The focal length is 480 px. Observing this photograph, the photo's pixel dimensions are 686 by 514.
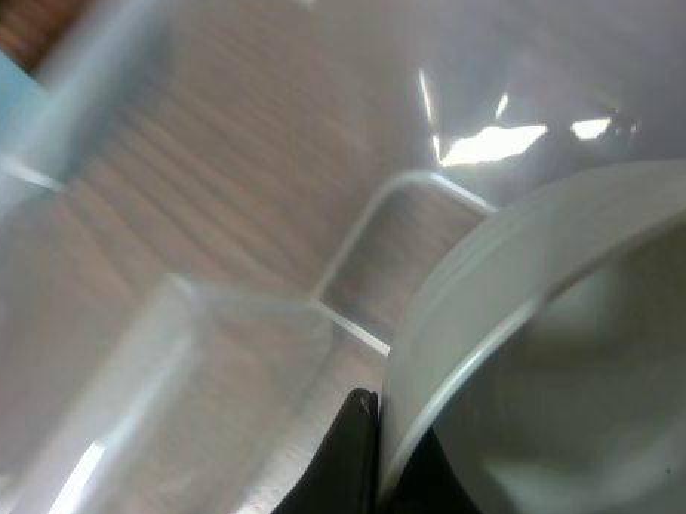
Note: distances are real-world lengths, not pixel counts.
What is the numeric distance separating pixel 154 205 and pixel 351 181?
8.8 cm

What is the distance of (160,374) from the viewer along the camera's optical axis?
7.95 inches

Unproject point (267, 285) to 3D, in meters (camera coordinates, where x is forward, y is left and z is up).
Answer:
(0.201, 0.031, -0.012)

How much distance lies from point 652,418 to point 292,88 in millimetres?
185

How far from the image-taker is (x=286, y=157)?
0.691ft

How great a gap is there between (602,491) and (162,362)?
165 mm

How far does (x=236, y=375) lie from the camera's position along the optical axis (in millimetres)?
196

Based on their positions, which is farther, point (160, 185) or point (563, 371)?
point (160, 185)

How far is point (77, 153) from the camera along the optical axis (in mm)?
229

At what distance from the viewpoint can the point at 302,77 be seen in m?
0.217

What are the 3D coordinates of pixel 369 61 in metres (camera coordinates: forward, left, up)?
(0.213, -0.012, 0.087)

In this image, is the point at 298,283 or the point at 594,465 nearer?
the point at 594,465

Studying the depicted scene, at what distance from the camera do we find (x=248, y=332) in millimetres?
199

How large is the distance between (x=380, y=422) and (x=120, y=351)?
0.160 meters

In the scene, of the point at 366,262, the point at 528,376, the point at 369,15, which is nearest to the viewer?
the point at 528,376

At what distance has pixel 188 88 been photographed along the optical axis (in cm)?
22.6

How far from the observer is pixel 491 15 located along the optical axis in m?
0.207

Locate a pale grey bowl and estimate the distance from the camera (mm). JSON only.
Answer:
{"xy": [618, 344], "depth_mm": 127}
